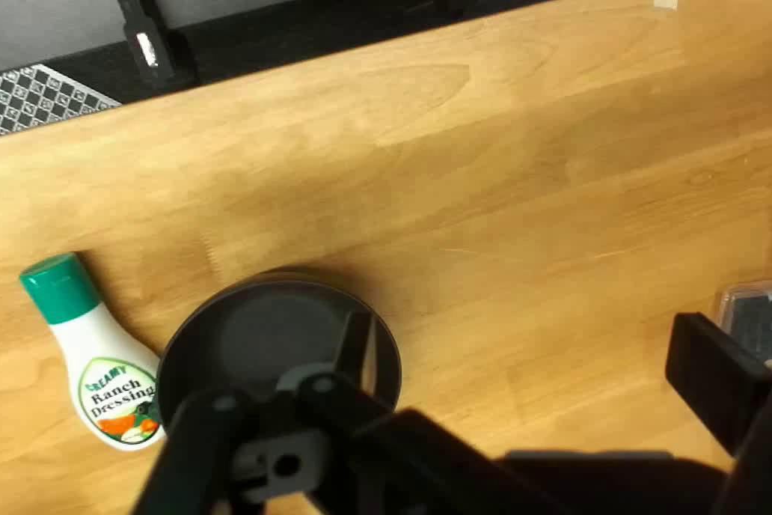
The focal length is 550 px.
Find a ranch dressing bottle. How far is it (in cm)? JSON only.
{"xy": [111, 364], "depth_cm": 37.9}
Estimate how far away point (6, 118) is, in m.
0.759
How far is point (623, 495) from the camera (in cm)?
8.7
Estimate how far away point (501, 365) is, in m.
0.515
